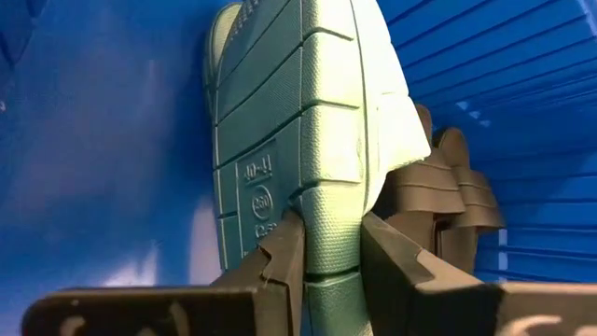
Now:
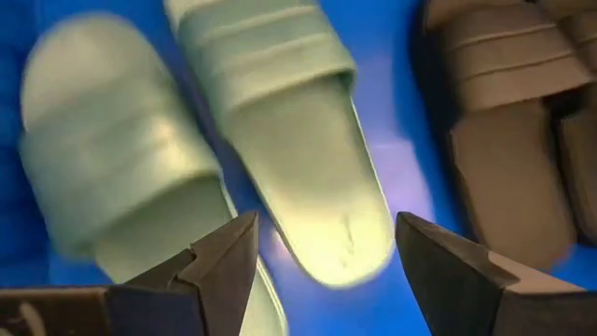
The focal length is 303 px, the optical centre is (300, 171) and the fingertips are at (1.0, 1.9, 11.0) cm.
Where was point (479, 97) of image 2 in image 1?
[414, 200]
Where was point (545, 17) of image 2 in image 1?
[446, 162]
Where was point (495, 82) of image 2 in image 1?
[421, 194]
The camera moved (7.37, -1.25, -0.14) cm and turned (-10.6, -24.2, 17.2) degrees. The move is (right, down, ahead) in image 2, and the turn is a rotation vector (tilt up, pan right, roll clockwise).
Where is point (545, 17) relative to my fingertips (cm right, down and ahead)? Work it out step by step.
In image 1: (446, 162)
Lens distortion: small
Corrected for the turn = (446, 162) rotated by (10.6, 24.2, -17.2) degrees = (646, 1)
Shift in x = 646 - 545 = 101 px
Pixels from centre = 646 - 300 = 346 px
Depth = (focal length · move right - pixels from centre · move ahead) / shift = (303 · 7.37 - 346 · (-0.14)) / 101 = (2233.11 - (-48.44)) / 101 = 2281.55 / 101 = 22.6 cm
Right of the camera ≈ 18.5 cm
Down from the camera ≈ -11.6 cm
Offset = (right, down, depth) - fingertips = (18.5, -11.6, 22.6) - (1.0, 1.9, 11.0) = (17.5, -13.5, 11.6) cm
If I closed now, would that point be between the fingertips? no
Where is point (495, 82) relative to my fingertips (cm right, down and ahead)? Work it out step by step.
In image 1: (421, 194)
Lens distortion: small
Corrected for the turn = (421, 194) rotated by (10.6, 24.2, -17.2) degrees = (608, 62)
Shift in x = 608 - 495 = 113 px
Pixels from centre = 608 - 300 = 308 px
Depth = (focal length · move right - pixels from centre · move ahead) / shift = (303 · 7.37 - 308 · (-0.14)) / 113 = (2233.11 - (-43.12)) / 113 = 2276.23 / 113 = 20.1 cm
Right of the camera ≈ 13.1 cm
Down from the camera ≈ -5.9 cm
Offset = (right, down, depth) - fingertips = (13.1, -5.9, 20.1) - (1.0, 1.9, 11.0) = (12.1, -7.8, 9.1) cm
If I closed now, would that point be between the fingertips? no
